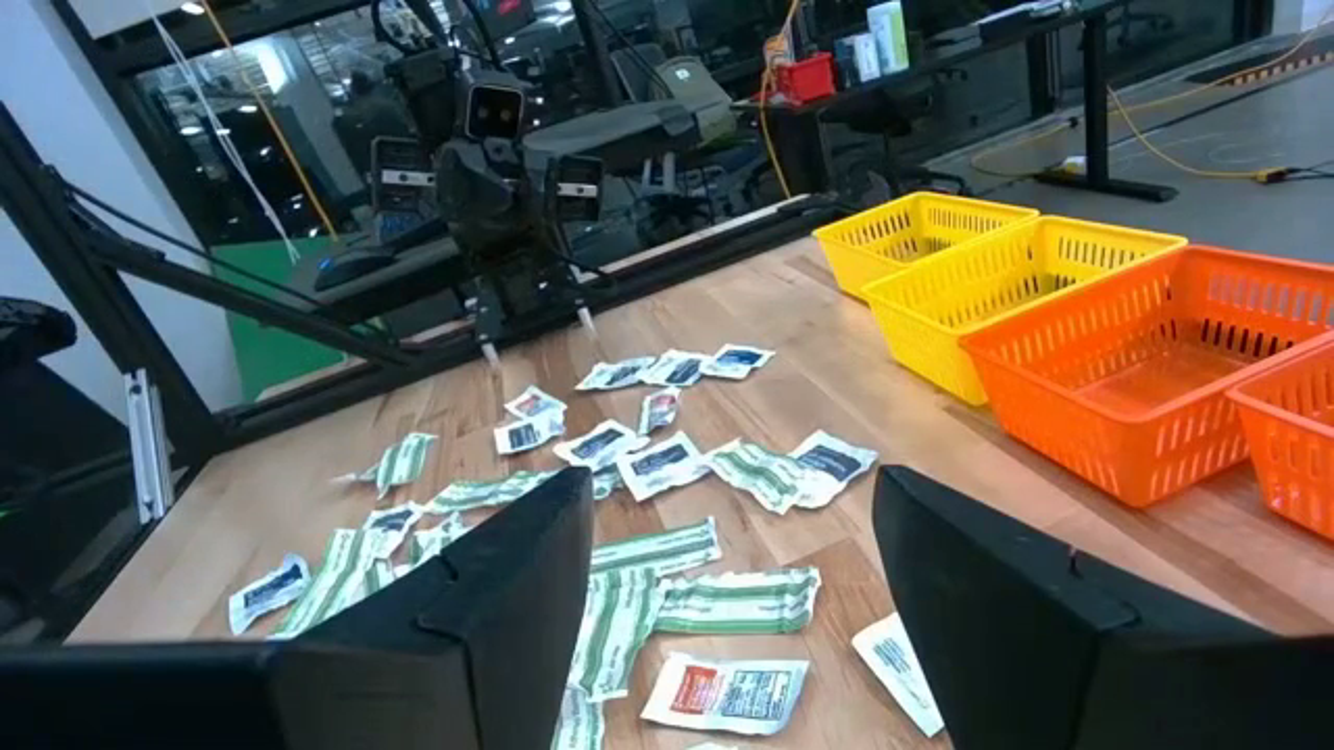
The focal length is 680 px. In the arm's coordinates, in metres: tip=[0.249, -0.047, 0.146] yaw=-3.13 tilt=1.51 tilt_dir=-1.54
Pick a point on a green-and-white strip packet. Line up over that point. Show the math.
Green-and-white strip packet: pixel (734, 603)
Going straight down, the gripper lands: below the picture
Gap right in the picture ≈ -0.035 m
Gap up in the picture ≈ 0.150 m
Picture right, in the arm's axes = (cos(yaw), sin(yaw)) = (cos(-3.13), sin(-3.13)) = (-1.000, -0.012)
Picture up, in the arm's axes = (-sin(yaw), cos(yaw)) = (0.012, -1.000)
Move = gap right · picture right + gap up · picture up = -0.035 · (-1.000, -0.012) + 0.150 · (0.012, -1.000) = (0.037, -0.150) m
New position = tip + move = (0.249, -0.047) + (0.037, -0.150) = (0.286, -0.197) m
Length of the move = √(0.037² + (-0.150)²) = 0.154 m
Lined up before moving (within 0.02 m)? 0.154 ≥ 0.02, so no
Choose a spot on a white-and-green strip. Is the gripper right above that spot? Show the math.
White-and-green strip: pixel (674, 551)
Going straight down, the gripper lands: below the picture
Gap right in the picture ≈ -0.065 m
Gap up in the picture ≈ 0.197 m
Picture right, in the arm's axes = (cos(yaw), sin(yaw)) = (cos(-3.13), sin(-3.13)) = (-1.000, -0.012)
Picture up, in the arm's axes = (-sin(yaw), cos(yaw)) = (0.012, -1.000)
Move = gap right · picture right + gap up · picture up = -0.065 · (-1.000, -0.012) + 0.197 · (0.012, -1.000) = (0.067, -0.196) m
New position = tip + move = (0.249, -0.047) + (0.067, -0.196) = (0.316, -0.243) m
Length of the move = √(0.067² + (-0.196)²) = 0.207 m
Lined up (within 0.02 m)? 0.207 ≥ 0.02, so no
